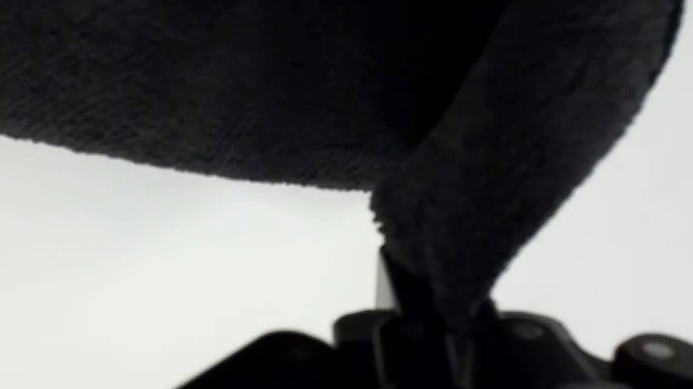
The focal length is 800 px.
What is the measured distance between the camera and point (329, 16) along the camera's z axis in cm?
14.4

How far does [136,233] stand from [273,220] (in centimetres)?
3.8

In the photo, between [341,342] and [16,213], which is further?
[16,213]

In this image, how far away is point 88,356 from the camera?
0.756 ft

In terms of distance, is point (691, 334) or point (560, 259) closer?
point (560, 259)

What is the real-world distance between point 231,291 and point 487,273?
4.99 inches

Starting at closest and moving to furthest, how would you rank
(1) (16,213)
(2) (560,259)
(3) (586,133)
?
1. (3) (586,133)
2. (1) (16,213)
3. (2) (560,259)

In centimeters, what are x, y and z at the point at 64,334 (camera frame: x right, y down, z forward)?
(-8.2, 4.1, 22.4)

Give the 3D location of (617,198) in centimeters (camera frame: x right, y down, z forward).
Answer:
(8.2, 0.1, 25.4)

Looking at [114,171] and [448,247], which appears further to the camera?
[114,171]

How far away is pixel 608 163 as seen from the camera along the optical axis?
0.809 ft

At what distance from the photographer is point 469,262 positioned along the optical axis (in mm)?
121

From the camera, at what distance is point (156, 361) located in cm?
23.8

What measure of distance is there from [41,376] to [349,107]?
0.467ft

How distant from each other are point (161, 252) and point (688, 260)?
17.3 centimetres

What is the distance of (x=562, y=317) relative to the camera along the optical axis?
274 millimetres

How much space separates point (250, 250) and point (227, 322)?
0.085 ft

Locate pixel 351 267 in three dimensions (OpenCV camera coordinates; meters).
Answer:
(0.001, 0.022, 0.241)

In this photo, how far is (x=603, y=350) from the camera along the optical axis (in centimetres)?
28.7

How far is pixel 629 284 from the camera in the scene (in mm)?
274

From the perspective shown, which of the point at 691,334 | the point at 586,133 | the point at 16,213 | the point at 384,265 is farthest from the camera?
the point at 691,334

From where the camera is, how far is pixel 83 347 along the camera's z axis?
8.99 inches

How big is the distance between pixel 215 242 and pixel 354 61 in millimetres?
95
